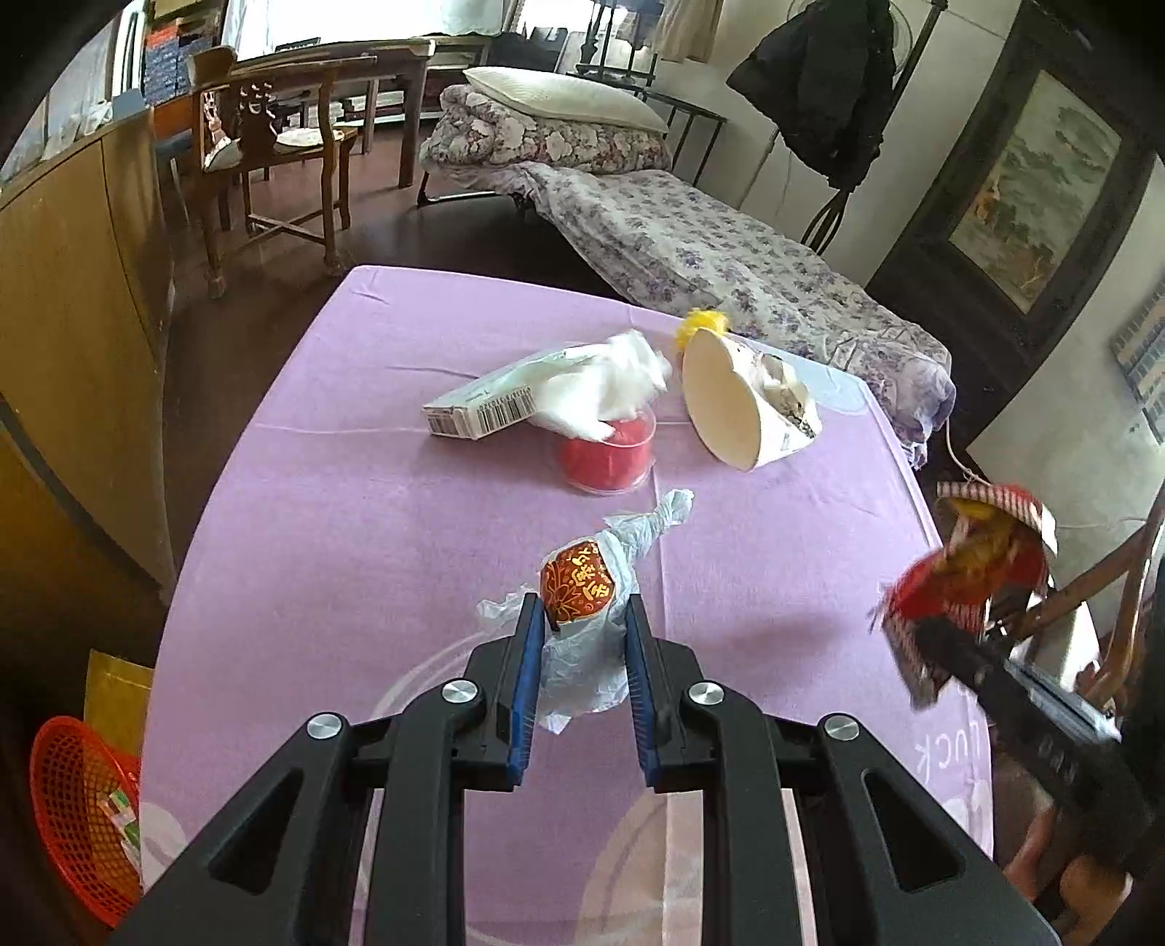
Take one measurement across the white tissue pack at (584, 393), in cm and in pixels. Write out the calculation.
Physical size ~ 11.8 cm
Edges: (429, 430), (669, 373)
Apparent size = sqrt((669 - 429)**2 + (430 - 373)**2) = 247 px
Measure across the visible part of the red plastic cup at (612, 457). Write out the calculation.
Physical size ~ 4.6 cm
Edges: (563, 475), (652, 443)
Apparent size = sqrt((652 - 563)**2 + (475 - 443)**2) = 95 px
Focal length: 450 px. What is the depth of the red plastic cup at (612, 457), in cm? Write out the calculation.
Distance from the camera = focal length * physical size / apparent size = 450 * 4.6 / 95 = 21.8 cm
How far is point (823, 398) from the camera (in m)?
0.34
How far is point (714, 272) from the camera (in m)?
0.79
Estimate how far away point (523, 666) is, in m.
0.09
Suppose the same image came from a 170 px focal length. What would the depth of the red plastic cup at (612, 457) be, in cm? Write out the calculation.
Distance from the camera = focal length * physical size / apparent size = 170 * 4.6 / 95 = 8.2 cm
